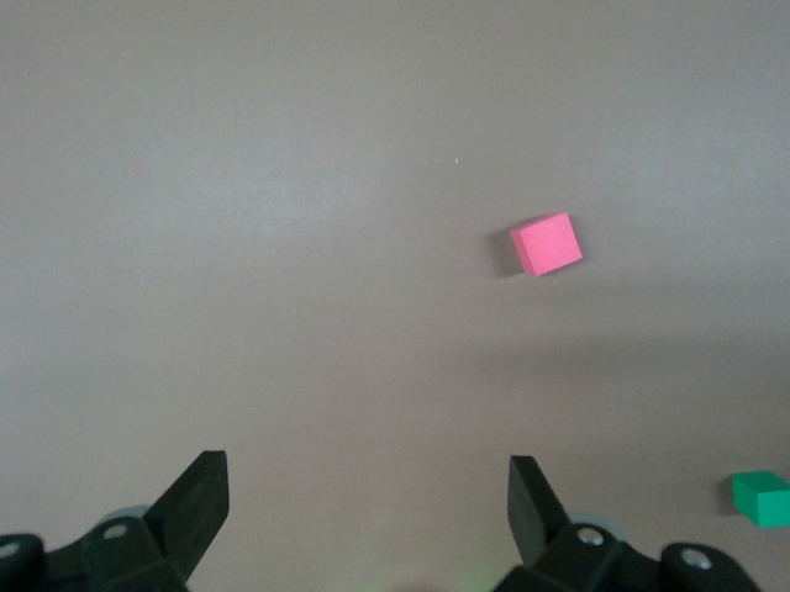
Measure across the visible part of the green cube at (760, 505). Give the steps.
Real span ≈ 7.2 cm
Opposite edges: (760, 471), (760, 527)
Span in pixels = 527 − 471 = 56 px
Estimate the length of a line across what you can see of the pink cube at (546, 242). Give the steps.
Real span ≈ 6.2 cm
Opposite edges: (538, 220), (556, 268)
Span in pixels = √((556 − 538)² + (268 − 220)²) = 51 px
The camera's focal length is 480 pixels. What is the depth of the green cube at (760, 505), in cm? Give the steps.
Distance from the camera = focal length × real span / span in pixels = 480 × 7.2 / 56 = 61.7 cm
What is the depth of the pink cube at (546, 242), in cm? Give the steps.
Distance from the camera = focal length × real span / span in pixels = 480 × 6.2 / 51 = 58.4 cm
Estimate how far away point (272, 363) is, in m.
0.667
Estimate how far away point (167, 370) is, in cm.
67.5
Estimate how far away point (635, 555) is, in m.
0.107
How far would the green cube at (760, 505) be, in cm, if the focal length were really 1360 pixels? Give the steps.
Distance from the camera = focal length × real span / span in pixels = 1360 × 7.2 / 56 = 174.9 cm
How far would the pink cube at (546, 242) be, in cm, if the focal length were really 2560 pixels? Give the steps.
Distance from the camera = focal length × real span / span in pixels = 2560 × 6.2 / 51 = 311.2 cm
